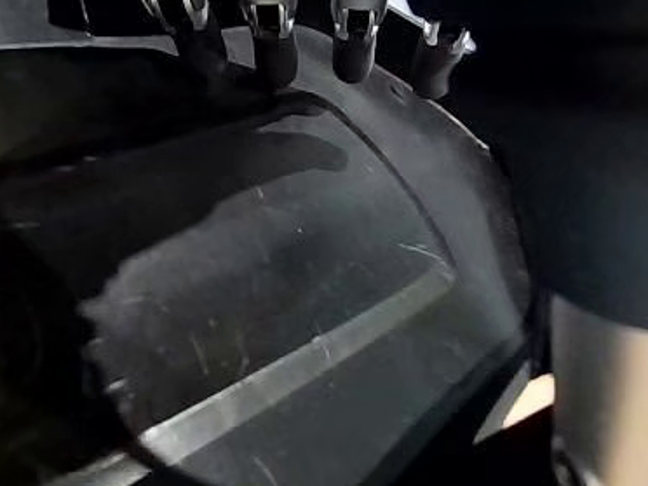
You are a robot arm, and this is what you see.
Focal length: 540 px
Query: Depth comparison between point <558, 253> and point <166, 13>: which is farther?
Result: Point <166, 13> is more distant.
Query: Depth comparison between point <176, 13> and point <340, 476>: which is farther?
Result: Point <340, 476> is more distant.
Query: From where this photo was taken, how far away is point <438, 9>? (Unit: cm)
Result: Depth: 7.3 cm.
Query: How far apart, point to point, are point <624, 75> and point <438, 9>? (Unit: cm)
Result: Straight line: 2.5 cm.
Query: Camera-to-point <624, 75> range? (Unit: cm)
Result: Maybe 6.8 cm.
